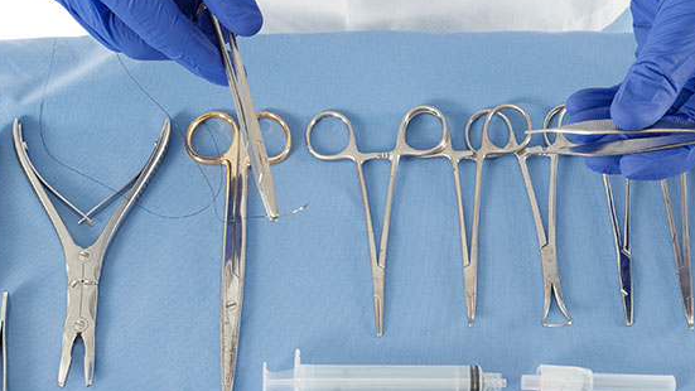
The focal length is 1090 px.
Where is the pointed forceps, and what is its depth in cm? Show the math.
Position in the image: (85, 257)
Edges: (62, 385), (168, 119)
Size in pixels = √((168 − 62)² + (385 − 119)²) = 286 px
Actual size ≈ 16.6 cm
Distance from the camera = focal length × actual size ÷ size in pixels = 1090 × 16.6 ÷ 286 = 63.3 cm
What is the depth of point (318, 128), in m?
0.678
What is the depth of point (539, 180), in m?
0.665
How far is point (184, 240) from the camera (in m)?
0.649
